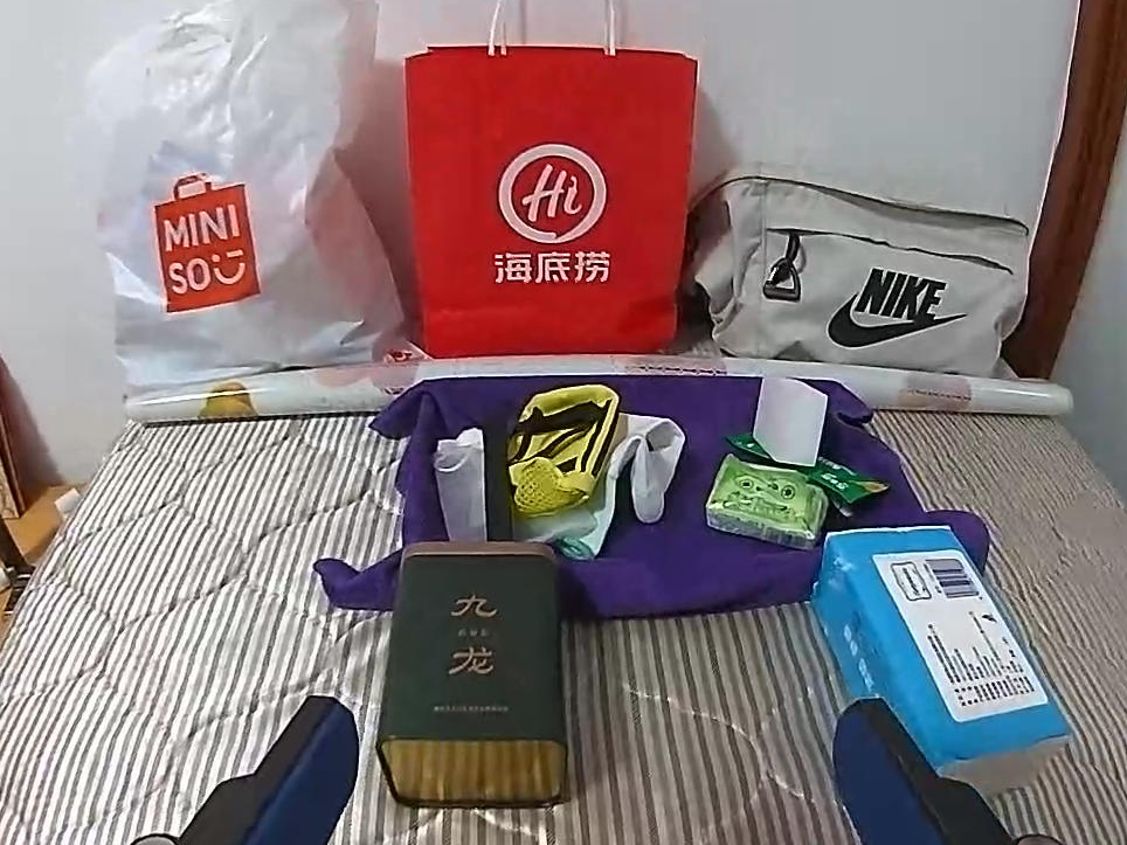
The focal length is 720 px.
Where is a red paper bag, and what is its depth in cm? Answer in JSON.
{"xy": [546, 160], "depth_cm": 51.2}
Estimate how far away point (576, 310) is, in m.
0.600
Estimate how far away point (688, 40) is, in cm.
55.7
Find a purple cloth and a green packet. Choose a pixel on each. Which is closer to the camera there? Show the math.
Purple cloth: pixel (669, 567), depth ≈ 39.6 cm
Green packet: pixel (767, 503), depth ≈ 45.2 cm
Depths: 39.6 < 45.2
Answer: purple cloth
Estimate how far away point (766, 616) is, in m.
0.420
